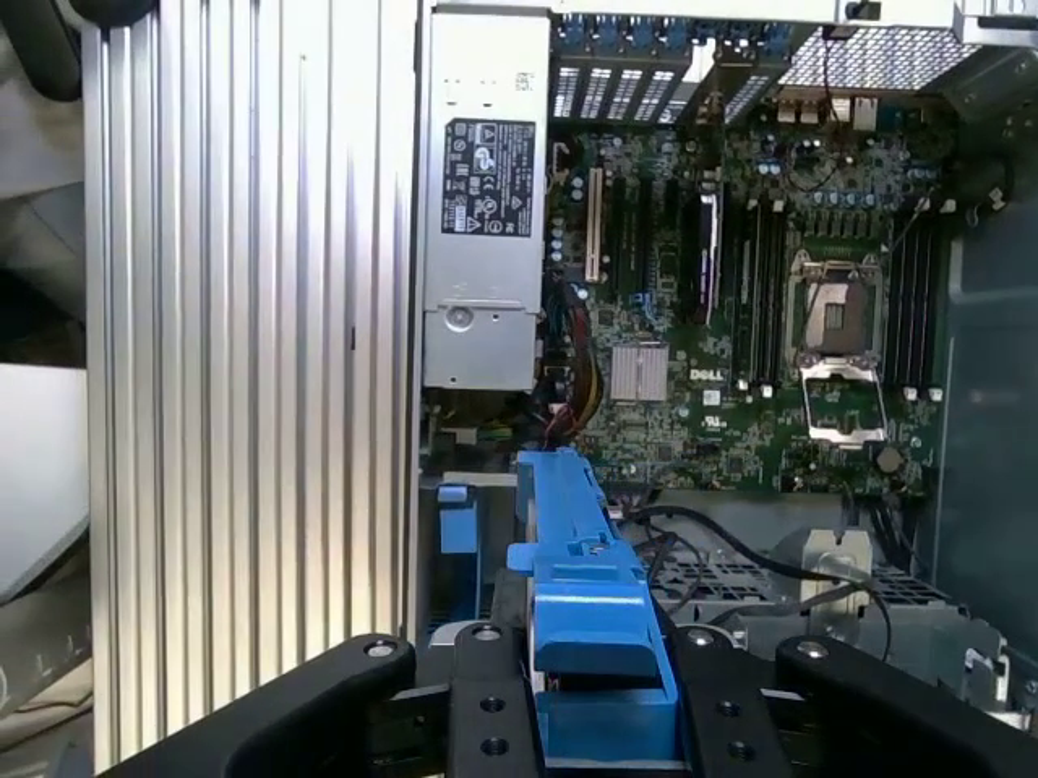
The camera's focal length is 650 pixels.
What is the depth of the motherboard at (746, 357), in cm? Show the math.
Physical size ≈ 29.3 cm
Edges: (744, 489), (752, 123)
Apparent size = √((752 − 744)² + (489 − 123)²) = 366 px
Depth = focal length × physical size / apparent size = 650 × 29.3 / 366 = 52.0 cm
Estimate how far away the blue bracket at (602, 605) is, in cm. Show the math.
Physical size ≈ 2.1 cm
Edges: (532, 619), (649, 596)
Apparent size = √((649 − 532)² + (619 − 596)²) = 119 px
Depth = focal length × physical size / apparent size = 650 × 2.1 / 119 = 11.5 cm
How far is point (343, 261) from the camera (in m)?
0.537
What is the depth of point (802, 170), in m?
0.506
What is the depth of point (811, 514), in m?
0.539
